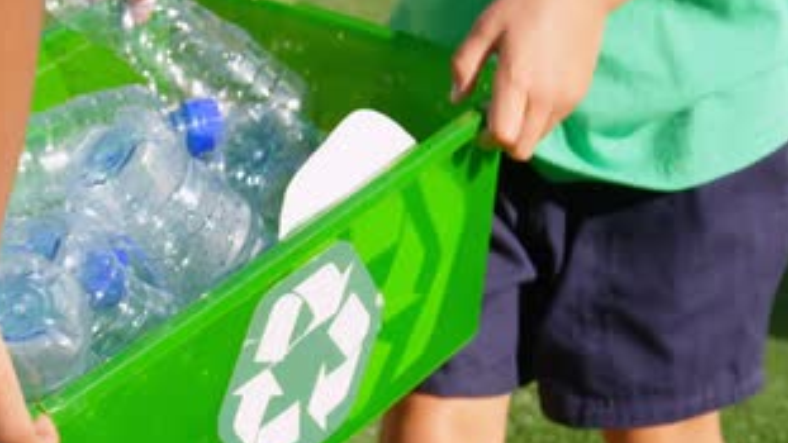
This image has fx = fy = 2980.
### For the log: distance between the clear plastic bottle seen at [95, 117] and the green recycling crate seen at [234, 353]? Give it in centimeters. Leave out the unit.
39.3

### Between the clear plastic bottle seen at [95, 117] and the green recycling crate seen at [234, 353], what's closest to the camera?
green recycling crate

